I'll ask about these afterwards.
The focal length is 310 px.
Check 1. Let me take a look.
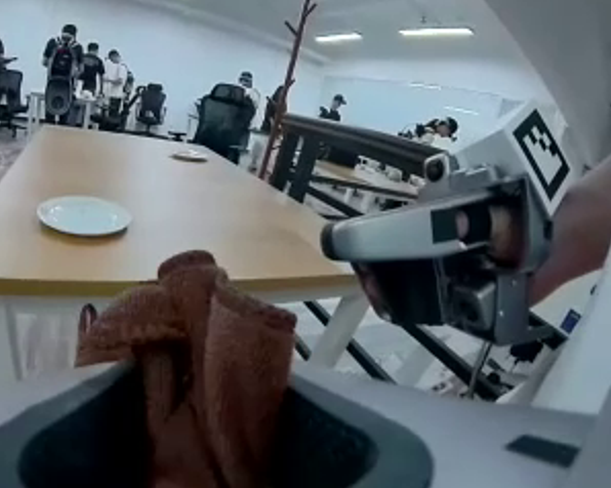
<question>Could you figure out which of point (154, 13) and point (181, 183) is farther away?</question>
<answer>Point (154, 13), I'd say.</answer>
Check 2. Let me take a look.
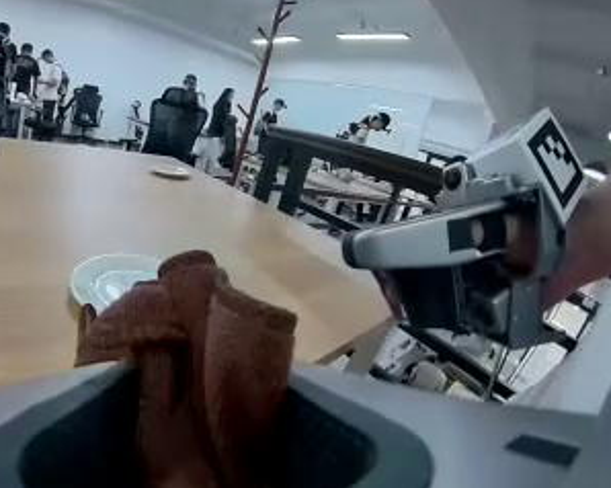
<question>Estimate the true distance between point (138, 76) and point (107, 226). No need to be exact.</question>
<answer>roughly 18 feet</answer>
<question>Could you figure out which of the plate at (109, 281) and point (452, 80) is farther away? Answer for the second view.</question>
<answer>Point (452, 80) is further.</answer>
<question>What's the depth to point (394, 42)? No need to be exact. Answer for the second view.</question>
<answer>Maybe 15 feet.</answer>
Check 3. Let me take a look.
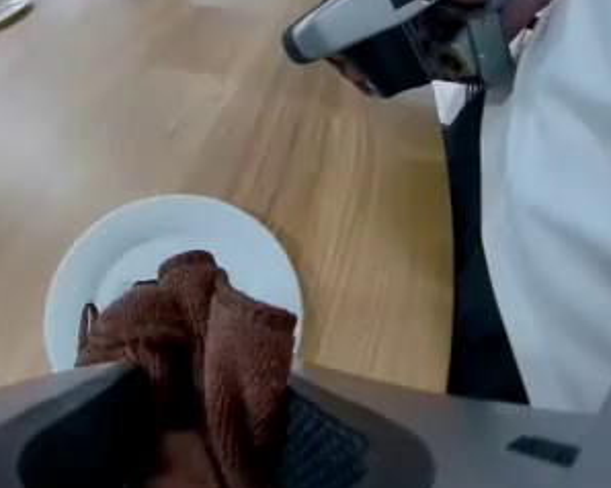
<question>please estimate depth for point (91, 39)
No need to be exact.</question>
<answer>About 1 foot from the camera.</answer>
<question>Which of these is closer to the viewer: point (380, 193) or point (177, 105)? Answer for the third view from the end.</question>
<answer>Point (380, 193) is closer to the camera.</answer>
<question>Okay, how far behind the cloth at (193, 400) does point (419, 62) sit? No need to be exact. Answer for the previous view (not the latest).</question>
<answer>Point (419, 62) is 15 feet farther back.</answer>
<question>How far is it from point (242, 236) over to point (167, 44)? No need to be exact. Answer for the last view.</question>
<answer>~1 foot</answer>
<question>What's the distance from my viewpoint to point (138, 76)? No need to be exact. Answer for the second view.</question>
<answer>Around 14 feet.</answer>
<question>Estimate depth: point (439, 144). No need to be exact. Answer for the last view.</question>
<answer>I'd say 1 foot.</answer>
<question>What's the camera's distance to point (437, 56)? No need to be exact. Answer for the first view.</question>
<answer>Looks like 15 feet.</answer>
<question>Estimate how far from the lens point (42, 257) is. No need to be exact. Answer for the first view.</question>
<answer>Around 1 foot.</answer>
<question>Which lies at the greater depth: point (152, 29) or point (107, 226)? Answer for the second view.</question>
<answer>Point (152, 29) is deeper.</answer>
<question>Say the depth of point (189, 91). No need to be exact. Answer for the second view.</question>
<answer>The depth is 7 feet.</answer>
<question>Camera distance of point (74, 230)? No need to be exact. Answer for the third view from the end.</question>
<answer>It's about 1 foot away.</answer>
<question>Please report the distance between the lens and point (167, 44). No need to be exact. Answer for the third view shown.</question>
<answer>Maybe 1 foot.</answer>
